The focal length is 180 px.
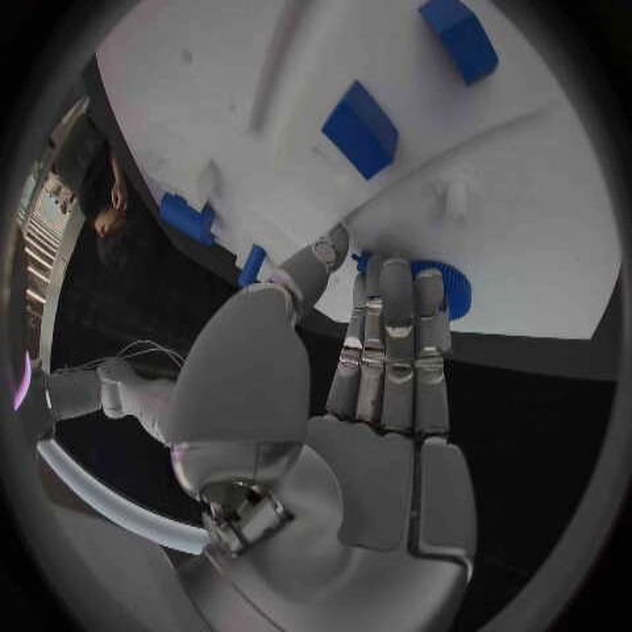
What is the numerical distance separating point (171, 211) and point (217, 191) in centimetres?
6.4

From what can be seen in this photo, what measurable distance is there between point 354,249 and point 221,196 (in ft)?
0.44

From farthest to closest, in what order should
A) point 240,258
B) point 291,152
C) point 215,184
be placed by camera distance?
point 240,258 > point 215,184 > point 291,152

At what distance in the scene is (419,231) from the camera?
9.0 cm

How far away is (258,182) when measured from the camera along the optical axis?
11.1 centimetres

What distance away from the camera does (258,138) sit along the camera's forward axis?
7.7 cm

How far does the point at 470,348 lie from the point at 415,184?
0.747ft

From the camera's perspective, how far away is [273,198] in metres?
0.12

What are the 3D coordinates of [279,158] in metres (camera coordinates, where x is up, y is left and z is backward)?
(0.071, 0.021, -0.084)

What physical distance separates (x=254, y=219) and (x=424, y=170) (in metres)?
0.15

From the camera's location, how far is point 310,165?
7.9cm

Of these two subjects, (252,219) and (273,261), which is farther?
(273,261)

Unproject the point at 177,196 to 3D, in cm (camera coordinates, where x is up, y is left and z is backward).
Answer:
(10.3, 15.1, -13.9)

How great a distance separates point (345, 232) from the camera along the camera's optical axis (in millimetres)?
115

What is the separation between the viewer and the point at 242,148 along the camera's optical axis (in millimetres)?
86

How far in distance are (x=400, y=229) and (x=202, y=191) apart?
0.15 m

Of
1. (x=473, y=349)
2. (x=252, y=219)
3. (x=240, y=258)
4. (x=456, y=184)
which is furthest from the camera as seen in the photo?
(x=240, y=258)

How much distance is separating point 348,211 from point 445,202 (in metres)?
0.06

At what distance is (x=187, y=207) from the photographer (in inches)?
5.86

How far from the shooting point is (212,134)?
0.08 m

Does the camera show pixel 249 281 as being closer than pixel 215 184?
No

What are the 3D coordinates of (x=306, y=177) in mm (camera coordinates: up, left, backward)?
(63, 7, -89)

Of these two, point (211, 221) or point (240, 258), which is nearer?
point (211, 221)
